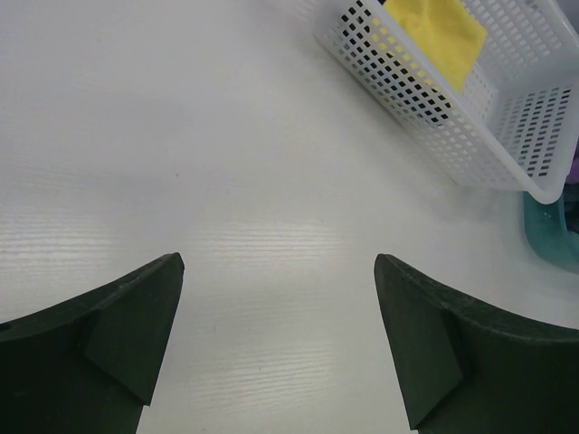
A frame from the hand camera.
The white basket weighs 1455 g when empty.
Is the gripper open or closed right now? It is open.
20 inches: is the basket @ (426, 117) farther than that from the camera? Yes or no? no
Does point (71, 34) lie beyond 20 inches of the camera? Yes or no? no
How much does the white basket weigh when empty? 1455 g
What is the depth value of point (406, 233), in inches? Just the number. 15.9
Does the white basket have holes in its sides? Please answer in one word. Yes
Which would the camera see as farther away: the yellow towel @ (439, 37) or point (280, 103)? yellow towel @ (439, 37)
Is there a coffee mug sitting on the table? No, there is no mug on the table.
